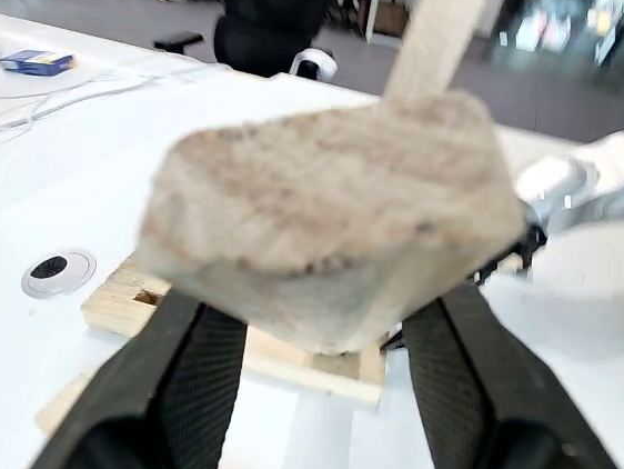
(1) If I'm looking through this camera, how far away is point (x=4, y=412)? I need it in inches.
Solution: 8.9
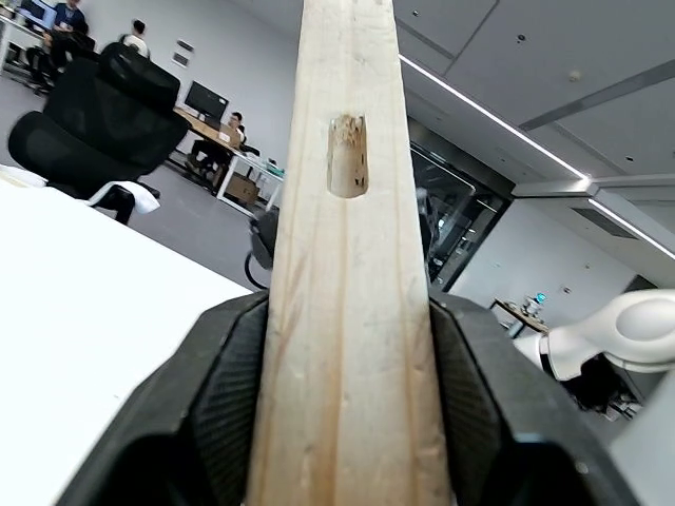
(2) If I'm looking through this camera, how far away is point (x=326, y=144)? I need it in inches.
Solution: 4.0
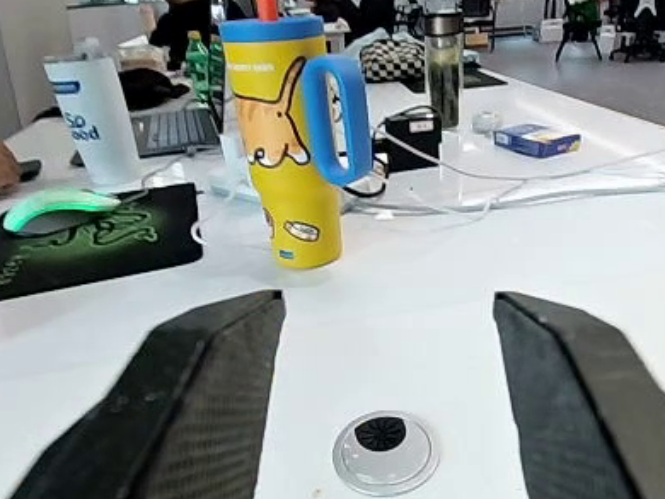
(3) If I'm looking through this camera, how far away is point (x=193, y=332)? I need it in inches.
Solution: 2.9
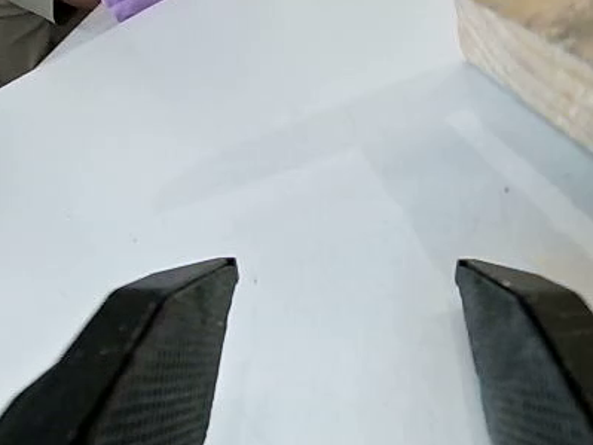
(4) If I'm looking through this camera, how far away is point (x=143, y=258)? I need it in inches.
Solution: 7.2
